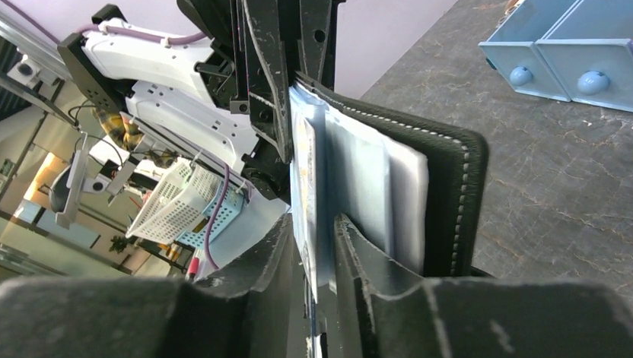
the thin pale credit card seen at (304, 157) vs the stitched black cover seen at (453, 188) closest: the stitched black cover
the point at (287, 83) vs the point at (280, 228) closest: the point at (280, 228)
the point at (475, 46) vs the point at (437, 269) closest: the point at (437, 269)
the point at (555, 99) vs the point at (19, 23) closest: the point at (555, 99)
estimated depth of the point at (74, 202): 70.7cm
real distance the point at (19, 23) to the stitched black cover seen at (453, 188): 90.1cm
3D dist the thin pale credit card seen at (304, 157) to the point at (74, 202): 76.4cm
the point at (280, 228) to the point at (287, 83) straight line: 10.2cm
